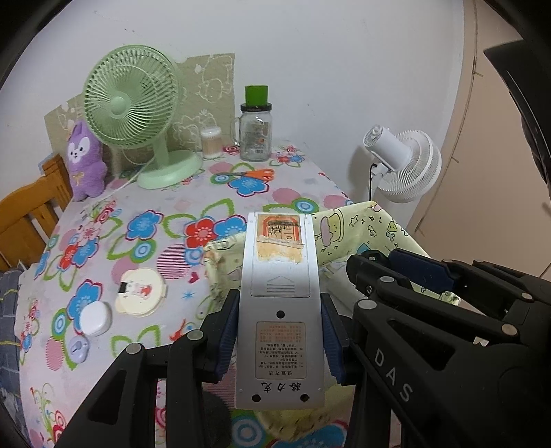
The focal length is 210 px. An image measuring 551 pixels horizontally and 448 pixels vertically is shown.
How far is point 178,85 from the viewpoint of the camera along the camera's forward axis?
11.06 inches

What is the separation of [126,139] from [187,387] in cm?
42.4

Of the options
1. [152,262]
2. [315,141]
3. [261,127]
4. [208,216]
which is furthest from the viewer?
[315,141]

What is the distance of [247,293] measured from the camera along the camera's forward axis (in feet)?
0.346

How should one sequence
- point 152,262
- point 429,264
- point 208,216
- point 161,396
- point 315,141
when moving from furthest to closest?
point 315,141
point 208,216
point 152,262
point 161,396
point 429,264

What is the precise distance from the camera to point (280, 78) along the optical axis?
19.81 inches

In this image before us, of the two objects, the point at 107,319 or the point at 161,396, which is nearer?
the point at 161,396

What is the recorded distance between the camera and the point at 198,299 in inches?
9.24

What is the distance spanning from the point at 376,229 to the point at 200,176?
38.2cm

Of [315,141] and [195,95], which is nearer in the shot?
[195,95]

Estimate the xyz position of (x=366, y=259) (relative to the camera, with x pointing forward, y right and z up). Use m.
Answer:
(0.121, 0.056, -0.021)

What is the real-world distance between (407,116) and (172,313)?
1.004 metres

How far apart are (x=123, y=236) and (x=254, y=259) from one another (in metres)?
0.321

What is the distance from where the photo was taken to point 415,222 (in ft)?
3.697

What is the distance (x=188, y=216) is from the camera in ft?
1.149

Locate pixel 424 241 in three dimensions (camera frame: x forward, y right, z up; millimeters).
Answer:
(1081, 921, -93)

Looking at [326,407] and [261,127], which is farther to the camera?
[261,127]

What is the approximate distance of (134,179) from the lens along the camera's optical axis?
18.07 inches

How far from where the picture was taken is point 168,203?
37.6 cm

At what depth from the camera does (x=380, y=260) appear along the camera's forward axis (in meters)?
0.138

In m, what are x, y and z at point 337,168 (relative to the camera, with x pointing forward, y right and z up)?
(0.782, 0.239, 0.217)

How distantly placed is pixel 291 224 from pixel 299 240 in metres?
0.013

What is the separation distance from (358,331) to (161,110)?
40.5 centimetres
